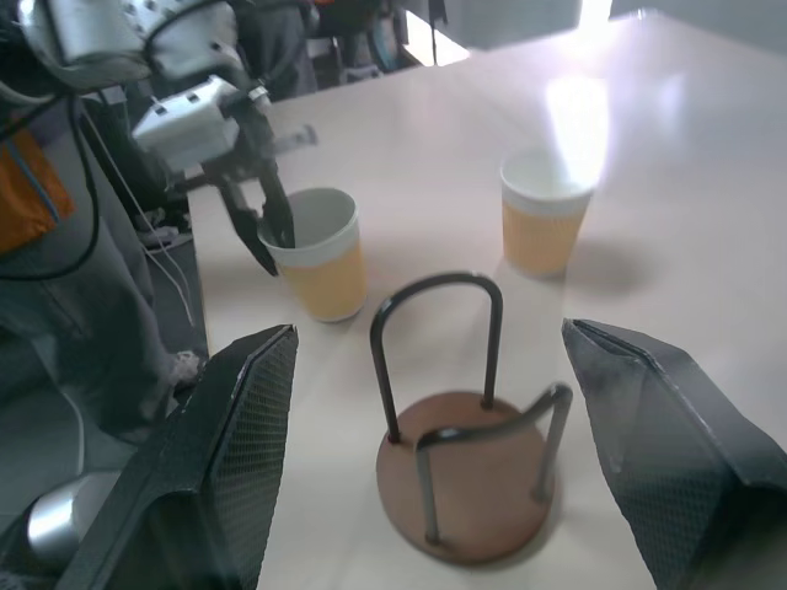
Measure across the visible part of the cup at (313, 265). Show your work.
True span ≈ 9.9 cm
Edges: (304, 190), (321, 321)
Span in pixels = √((321 − 304)² + (321 − 190)²) = 132 px
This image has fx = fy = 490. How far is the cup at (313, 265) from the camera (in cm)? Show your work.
Depth = focal length × true span / span in pixels = 490 × 9.9 / 132 = 36.8 cm
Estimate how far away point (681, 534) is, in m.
0.066
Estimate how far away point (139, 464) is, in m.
0.062
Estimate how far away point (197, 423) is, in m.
0.066
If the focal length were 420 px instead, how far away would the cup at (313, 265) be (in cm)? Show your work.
Depth = focal length × true span / span in pixels = 420 × 9.9 / 132 = 31.5 cm
